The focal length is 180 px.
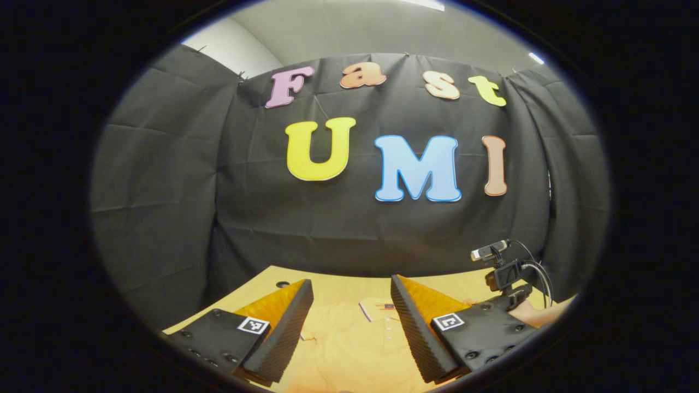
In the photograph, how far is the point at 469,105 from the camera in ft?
2.071

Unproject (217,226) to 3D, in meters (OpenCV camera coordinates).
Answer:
(-0.852, 0.181, 0.876)

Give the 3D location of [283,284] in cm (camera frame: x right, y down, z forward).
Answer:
(-27.9, 39.4, 62.6)

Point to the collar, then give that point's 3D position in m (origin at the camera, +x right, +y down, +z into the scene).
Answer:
(376, 308), at (0.088, 0.397, 0.469)

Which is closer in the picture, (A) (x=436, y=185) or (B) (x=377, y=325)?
(B) (x=377, y=325)

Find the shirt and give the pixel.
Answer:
[349,349]

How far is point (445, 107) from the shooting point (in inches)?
25.84

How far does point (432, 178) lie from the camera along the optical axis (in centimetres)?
67.9

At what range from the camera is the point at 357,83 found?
0.732 meters

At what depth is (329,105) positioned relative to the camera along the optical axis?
0.756m

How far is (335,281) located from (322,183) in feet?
1.622

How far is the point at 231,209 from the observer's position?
2.796ft

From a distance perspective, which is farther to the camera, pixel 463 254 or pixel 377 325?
pixel 463 254

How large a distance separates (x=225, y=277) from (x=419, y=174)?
4.453ft

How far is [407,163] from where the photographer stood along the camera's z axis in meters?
0.696

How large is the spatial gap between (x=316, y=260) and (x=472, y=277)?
0.751 metres

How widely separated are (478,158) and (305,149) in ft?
2.729

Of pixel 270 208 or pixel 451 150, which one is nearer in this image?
pixel 451 150

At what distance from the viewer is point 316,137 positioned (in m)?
0.770
